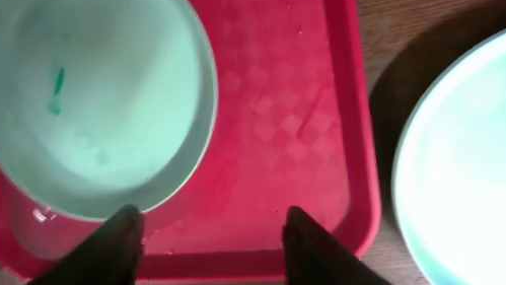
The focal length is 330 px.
Query: Quick one: depth of the red tray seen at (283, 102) (cm)? A rough figure will do.
Result: The red tray sits about 22 cm away.
Query: How far is the red tray displaced sideways from the gripper fingers (cm)? A rough figure will do.
Result: Around 5 cm to the right.
Query: Is the gripper more to the left than the plate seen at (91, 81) is? (yes/no)
Result: No
Query: Looking down the gripper's axis, how far ahead of the tips is the plate (cm)? A rough figure will do.
Result: About 15 cm, forward only.
